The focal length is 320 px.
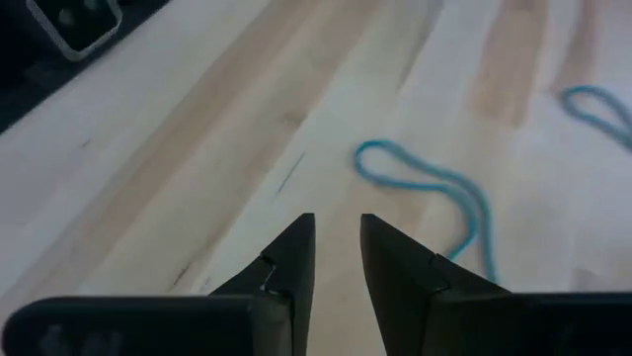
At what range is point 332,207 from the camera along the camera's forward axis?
0.590 feet

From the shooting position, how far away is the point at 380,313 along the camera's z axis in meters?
0.088

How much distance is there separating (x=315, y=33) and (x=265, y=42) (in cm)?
4.0

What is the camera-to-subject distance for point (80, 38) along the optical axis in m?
0.194

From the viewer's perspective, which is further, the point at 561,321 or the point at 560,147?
the point at 560,147

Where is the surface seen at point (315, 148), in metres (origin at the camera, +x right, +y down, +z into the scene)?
(0.001, -0.018, 0.197)

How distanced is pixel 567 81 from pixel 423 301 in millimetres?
277

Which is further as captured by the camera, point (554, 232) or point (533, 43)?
point (533, 43)

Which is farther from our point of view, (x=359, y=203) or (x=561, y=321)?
(x=359, y=203)

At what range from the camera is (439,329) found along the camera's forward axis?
58 millimetres

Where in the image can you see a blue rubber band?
(471,221)

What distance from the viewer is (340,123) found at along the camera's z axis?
0.208 m

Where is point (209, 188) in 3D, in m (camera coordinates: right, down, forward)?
(-0.057, 0.006, 0.177)

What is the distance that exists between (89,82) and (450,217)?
237mm

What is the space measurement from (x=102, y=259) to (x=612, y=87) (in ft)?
1.219

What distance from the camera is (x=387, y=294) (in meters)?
0.082

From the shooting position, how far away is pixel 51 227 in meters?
0.158

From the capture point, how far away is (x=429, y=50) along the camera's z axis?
9.85 inches
